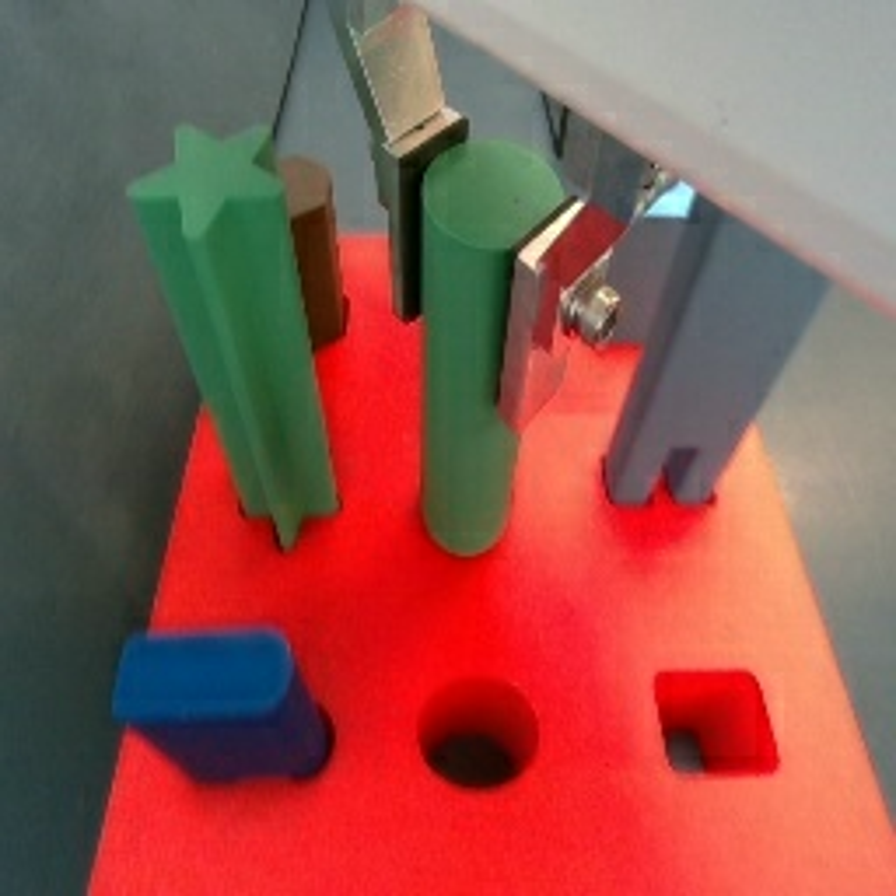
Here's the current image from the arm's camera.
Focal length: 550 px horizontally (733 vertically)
Swinging the camera left or right: which one points it more away from the green star-topped post at 215,225?
right

If the two vertical halves of the frame changed places, would the small dark blue block at 218,705 be found to the right of the centre line?
yes

Using top-left origin pixel coordinates, which of the green star-topped post at 215,225 or the small dark blue block at 218,705 has the minimum vertical coordinate?
the green star-topped post

